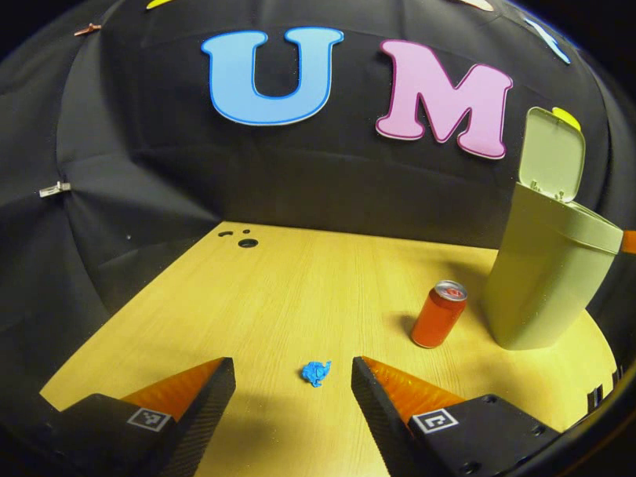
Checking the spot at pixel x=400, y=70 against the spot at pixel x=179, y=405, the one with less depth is the spot at pixel x=179, y=405.
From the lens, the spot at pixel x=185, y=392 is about 80 mm away.
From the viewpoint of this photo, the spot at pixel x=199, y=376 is 98 mm away.
